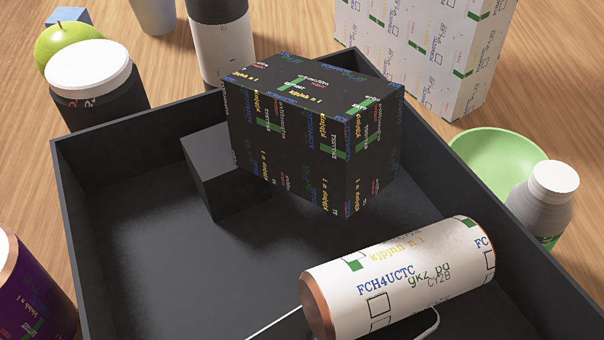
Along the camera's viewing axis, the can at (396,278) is 0.32 metres out.
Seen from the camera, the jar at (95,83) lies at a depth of 0.44 metres.
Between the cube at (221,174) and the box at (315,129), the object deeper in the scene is the cube.
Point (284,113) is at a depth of 0.34 metres.
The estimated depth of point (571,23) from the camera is 0.64 metres.
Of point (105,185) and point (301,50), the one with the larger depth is point (301,50).
